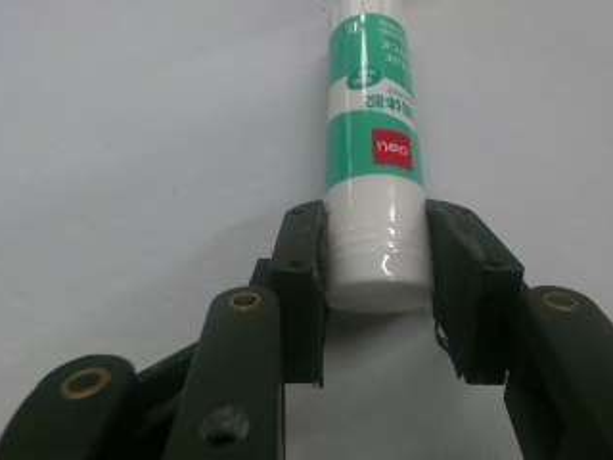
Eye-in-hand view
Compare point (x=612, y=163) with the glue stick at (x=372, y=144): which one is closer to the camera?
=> The glue stick at (x=372, y=144)
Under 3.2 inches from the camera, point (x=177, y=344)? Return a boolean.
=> False
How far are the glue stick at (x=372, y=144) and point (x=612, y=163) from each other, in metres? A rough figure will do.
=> 0.09 metres
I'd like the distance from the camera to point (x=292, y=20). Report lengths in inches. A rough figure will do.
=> 6 inches
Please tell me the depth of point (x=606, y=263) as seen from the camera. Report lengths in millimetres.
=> 113 millimetres
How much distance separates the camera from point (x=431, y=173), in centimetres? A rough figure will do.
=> 12 centimetres
